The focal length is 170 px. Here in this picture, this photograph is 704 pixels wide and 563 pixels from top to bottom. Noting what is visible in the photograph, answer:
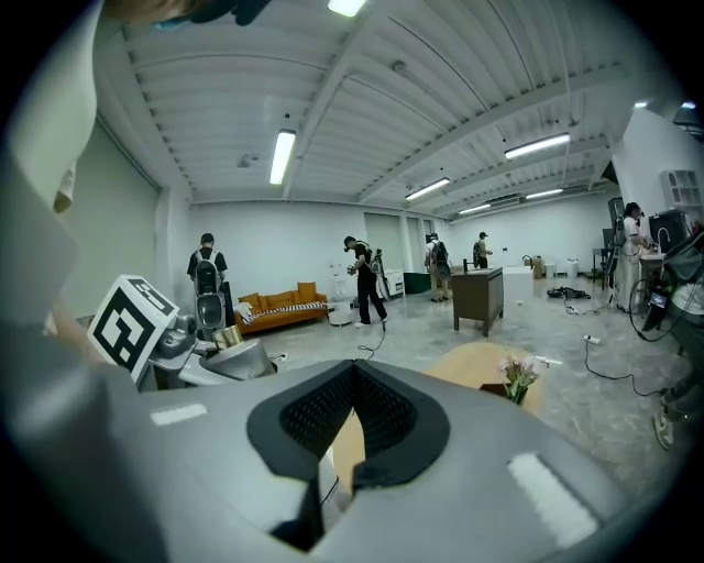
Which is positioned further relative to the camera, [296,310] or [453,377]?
[296,310]

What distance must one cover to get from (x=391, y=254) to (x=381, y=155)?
294.8 centimetres

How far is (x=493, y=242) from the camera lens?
4396 mm

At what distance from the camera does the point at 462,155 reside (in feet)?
7.422

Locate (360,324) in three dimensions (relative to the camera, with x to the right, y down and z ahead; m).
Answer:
(0.105, 0.745, 2.695)

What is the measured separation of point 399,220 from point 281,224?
3623 mm

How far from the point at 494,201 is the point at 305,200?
5406 mm

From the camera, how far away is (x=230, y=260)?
9.279ft

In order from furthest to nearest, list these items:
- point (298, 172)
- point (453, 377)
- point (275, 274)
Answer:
point (275, 274) > point (298, 172) > point (453, 377)

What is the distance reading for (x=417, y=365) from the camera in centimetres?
138.1

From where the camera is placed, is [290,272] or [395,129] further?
[290,272]

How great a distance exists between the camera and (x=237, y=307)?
2516mm

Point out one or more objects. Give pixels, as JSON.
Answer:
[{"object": "gold cap", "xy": [228, 337]}]

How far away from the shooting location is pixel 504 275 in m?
2.354

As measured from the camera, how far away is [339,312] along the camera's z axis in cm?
299.8

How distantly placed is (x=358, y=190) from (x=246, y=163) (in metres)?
2.613

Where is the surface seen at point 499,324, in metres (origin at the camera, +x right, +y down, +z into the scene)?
(1.912, 0.589, 1.725)

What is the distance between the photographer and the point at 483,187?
3.427 meters
